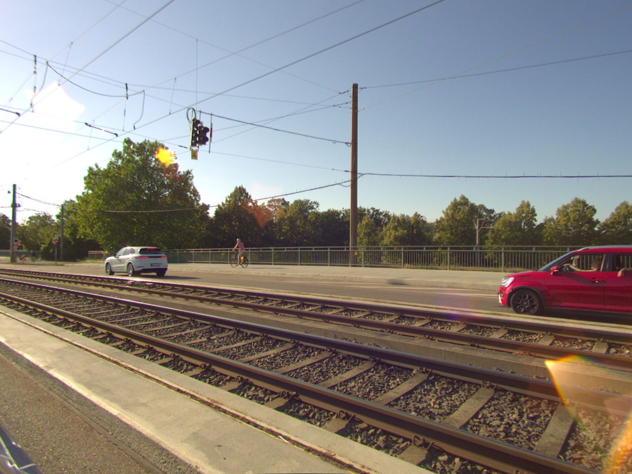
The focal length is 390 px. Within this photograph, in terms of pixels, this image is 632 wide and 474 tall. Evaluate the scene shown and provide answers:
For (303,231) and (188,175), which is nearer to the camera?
(188,175)

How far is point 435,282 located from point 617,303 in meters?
8.12

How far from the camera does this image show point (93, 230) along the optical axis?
4561 cm

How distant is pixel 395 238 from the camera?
202ft

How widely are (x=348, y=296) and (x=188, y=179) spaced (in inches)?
1582

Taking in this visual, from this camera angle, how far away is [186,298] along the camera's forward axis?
34.0 feet

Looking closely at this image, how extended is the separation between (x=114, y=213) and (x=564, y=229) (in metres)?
65.7

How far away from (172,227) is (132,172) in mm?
7841

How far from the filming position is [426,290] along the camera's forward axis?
1465 cm

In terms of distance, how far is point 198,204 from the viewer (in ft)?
215

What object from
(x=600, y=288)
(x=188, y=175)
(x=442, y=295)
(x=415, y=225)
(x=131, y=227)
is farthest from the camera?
(x=415, y=225)

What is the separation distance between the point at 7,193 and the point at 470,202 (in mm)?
62269

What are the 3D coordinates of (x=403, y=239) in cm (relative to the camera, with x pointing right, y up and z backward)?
(1366, -42, -6220)

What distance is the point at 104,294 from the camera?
37.1 feet

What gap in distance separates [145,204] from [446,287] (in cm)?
3802

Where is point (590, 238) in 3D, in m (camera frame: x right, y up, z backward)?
(43.45, -0.22, -63.41)

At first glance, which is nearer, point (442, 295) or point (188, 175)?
point (442, 295)

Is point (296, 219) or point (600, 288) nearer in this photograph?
point (600, 288)

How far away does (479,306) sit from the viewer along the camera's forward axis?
10.1 meters

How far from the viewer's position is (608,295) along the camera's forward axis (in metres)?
7.83

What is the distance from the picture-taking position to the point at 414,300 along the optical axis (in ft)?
37.5

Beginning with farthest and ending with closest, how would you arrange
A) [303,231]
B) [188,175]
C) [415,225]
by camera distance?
[303,231]
[415,225]
[188,175]

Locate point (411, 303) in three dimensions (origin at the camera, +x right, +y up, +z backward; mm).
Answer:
(2531, -1723, -10546)
